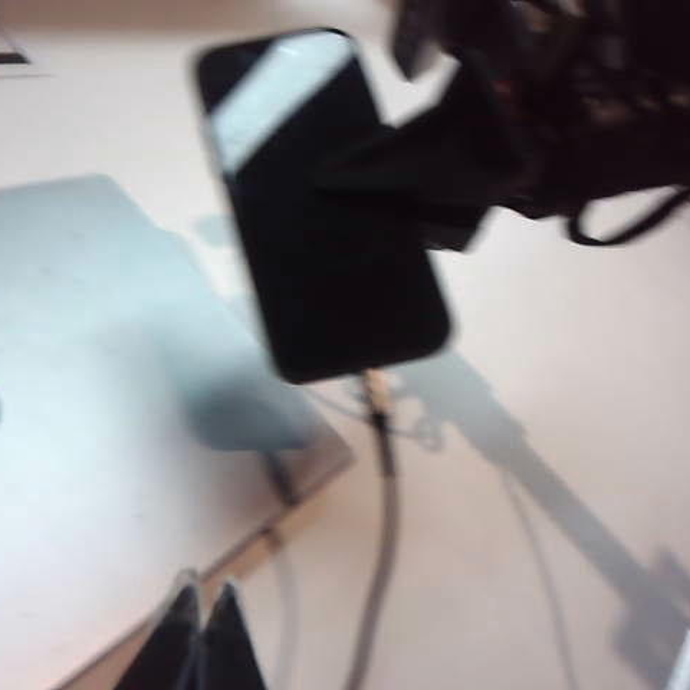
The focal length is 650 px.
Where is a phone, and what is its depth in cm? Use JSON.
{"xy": [341, 272], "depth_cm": 27.2}
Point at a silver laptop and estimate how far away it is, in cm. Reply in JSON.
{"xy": [45, 424], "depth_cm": 28.0}
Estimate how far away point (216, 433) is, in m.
0.315
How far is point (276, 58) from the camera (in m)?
0.292
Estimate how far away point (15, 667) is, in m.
0.220
